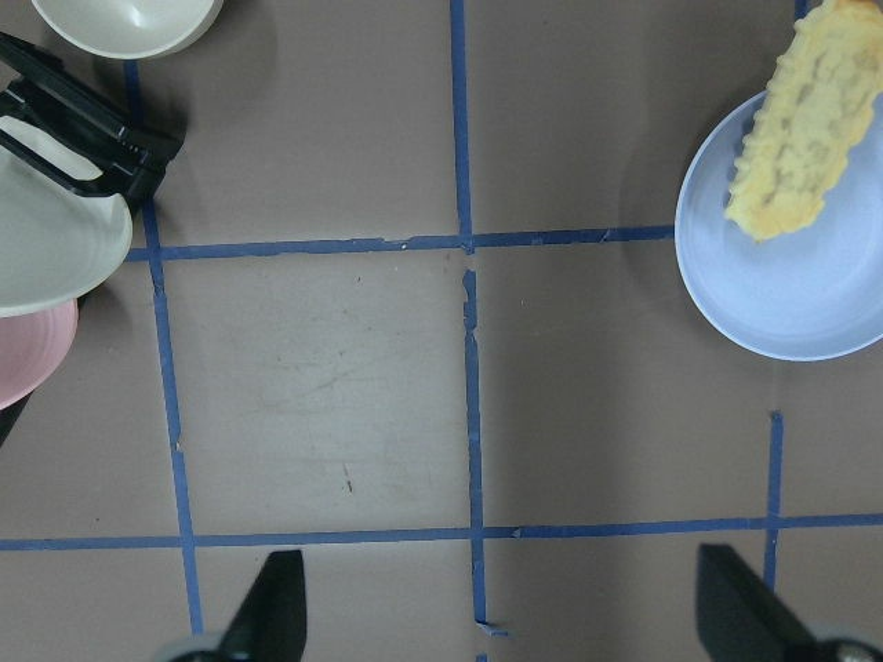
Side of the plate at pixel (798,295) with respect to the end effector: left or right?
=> right
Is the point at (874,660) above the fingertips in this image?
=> no
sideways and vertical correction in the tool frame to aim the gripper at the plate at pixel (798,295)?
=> 0.25 metres to the right / 0.05 metres up
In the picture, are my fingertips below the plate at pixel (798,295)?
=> yes
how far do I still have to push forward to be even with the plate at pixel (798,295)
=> 0.33 metres
